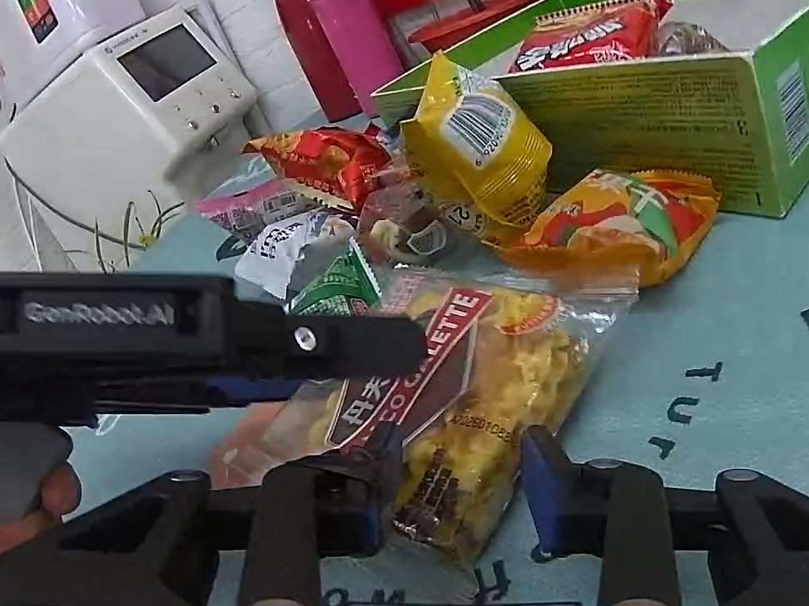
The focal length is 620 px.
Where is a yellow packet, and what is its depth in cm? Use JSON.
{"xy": [475, 150], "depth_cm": 23.9}
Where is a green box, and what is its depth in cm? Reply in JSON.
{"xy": [752, 117], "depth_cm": 20.1}
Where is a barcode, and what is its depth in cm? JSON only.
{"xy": [794, 105], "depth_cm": 21.2}
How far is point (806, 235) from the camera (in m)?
0.205
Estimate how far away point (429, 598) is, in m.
0.150
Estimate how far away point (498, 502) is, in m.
0.150
